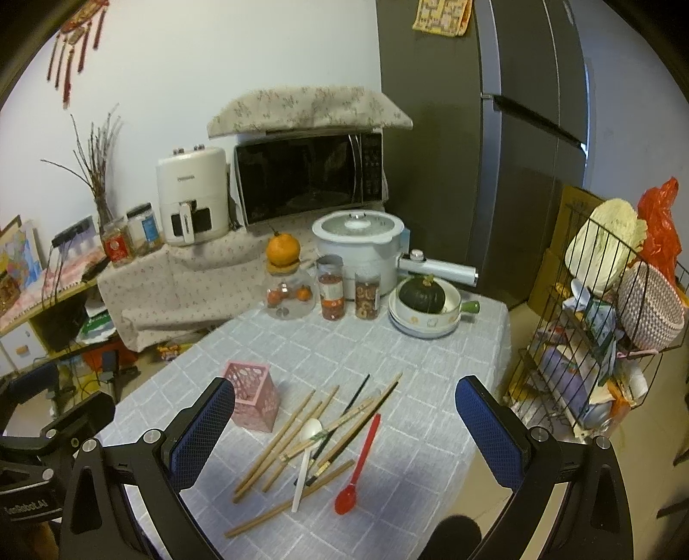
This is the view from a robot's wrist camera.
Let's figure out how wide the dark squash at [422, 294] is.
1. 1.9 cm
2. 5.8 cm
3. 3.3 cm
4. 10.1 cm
4.
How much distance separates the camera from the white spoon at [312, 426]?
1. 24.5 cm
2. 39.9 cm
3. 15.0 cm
2.
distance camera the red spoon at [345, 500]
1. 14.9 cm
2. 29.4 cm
2.
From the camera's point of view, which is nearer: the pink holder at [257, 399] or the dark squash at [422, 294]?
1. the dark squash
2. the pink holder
2.
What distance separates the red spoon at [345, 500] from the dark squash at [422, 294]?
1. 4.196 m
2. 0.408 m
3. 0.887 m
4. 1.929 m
2.
